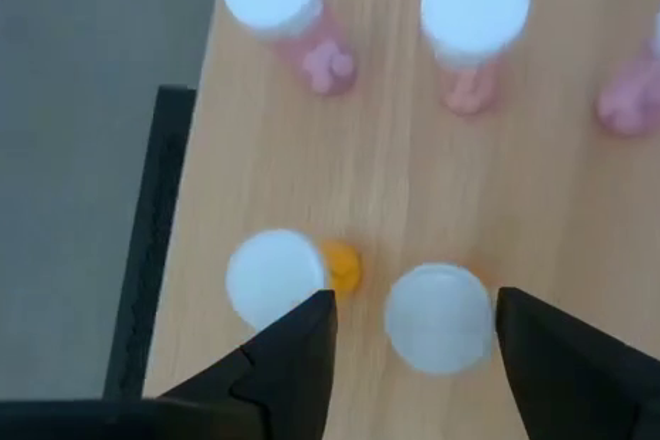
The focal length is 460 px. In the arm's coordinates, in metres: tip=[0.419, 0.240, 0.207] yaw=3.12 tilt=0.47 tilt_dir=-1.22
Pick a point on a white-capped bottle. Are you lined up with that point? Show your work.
White-capped bottle: pixel (440, 315)
Where the gripper would land: (416, 310)
Offset right in the image ≈ 0.006 m
Offset up in the image ≈ -0.001 m
Image right, in the arm's axes = (cos(yaw), sin(yaw)) = (cos(3.12), sin(3.12)) = (-1.000, 0.022)
Image up, in the arm's axes = (-sin(yaw), cos(yaw)) = (-0.022, -1.000)
Move = offset right × image right + offset up × image up = 0.006 × (-1.000, 0.022) + (-0.001) × (-0.022, -1.000) = (-0.006, 0.001) m
Goal = tip + move = (0.419, 0.240) + (-0.006, 0.001) = (0.413, 0.241) m
Distance to move = √((-0.006)² + 0.001²) = 0.006 m
Lined up (within 0.02 m)? 0.006 < 0.02, so yes
